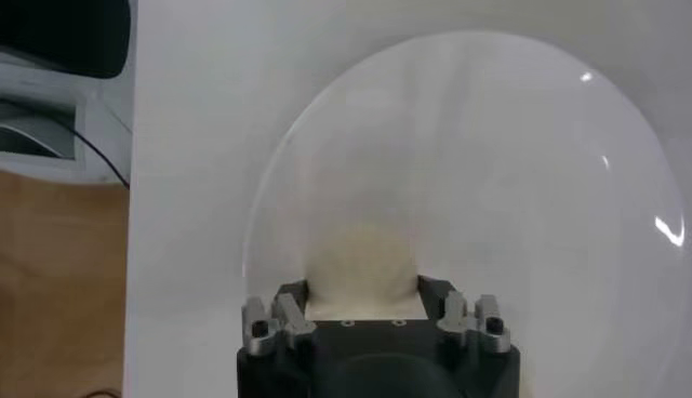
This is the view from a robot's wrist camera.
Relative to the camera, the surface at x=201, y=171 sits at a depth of 239 mm.
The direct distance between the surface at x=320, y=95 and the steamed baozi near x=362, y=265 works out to 112 mm.
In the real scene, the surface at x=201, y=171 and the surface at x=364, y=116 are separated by 116 mm, point to point.
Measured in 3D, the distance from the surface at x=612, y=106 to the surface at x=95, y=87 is 835 mm.
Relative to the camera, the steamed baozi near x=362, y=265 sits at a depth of 226 mm.
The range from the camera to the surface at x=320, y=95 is 230 mm.
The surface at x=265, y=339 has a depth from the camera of 147 mm.
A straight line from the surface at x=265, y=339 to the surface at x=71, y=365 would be 1125 mm long.
